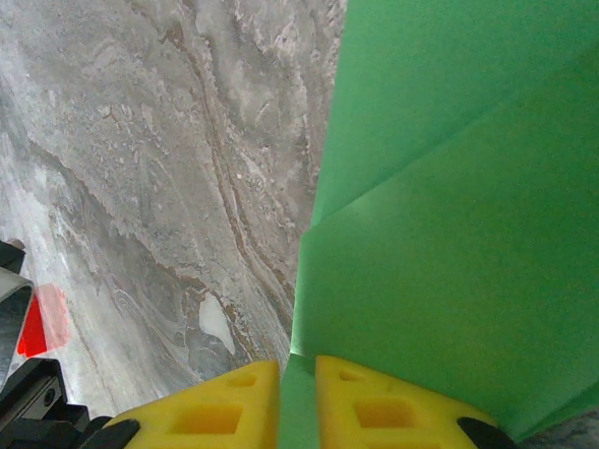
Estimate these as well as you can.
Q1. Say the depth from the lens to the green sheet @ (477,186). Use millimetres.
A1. 60 mm

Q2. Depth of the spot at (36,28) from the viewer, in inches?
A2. 8.8 in

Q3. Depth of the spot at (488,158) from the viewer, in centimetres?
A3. 5.8 cm

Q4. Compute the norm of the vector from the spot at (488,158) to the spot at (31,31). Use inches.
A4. 10.8 in

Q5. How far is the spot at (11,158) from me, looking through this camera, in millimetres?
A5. 359 mm

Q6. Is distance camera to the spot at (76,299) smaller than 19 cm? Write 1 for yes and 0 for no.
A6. 0

